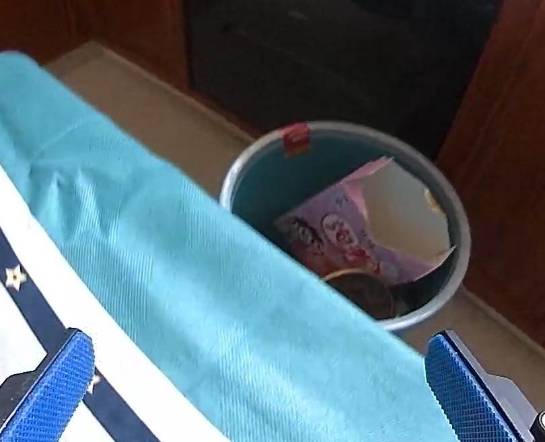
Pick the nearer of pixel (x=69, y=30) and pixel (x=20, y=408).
It's pixel (x=20, y=408).
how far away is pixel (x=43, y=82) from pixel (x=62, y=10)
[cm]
Estimated: 87.5 centimetres.
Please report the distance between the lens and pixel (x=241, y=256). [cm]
25.8 centimetres from the camera.
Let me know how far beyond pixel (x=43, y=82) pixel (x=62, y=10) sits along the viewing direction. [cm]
Pixel (x=62, y=10) is 62.7 centimetres farther back.
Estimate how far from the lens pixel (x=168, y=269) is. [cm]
It's 25.1 centimetres away.
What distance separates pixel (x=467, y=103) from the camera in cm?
Around 49.5 centimetres.
